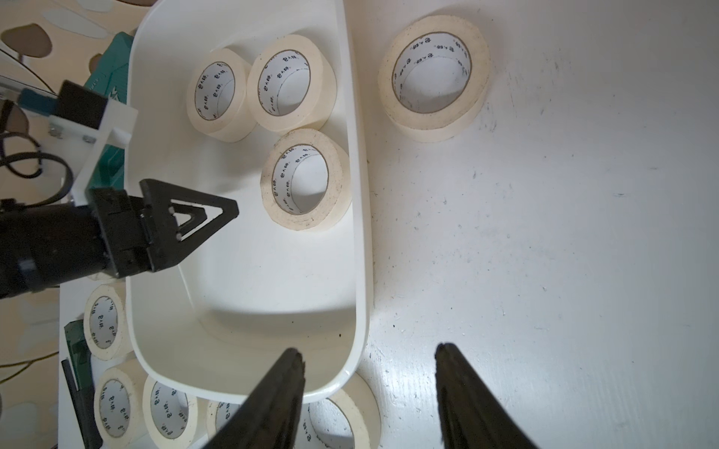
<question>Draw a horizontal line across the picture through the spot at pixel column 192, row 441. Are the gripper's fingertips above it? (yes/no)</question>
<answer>yes</answer>
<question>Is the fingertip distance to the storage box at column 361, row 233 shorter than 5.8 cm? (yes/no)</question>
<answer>no</answer>
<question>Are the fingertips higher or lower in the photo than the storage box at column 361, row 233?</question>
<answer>lower</answer>
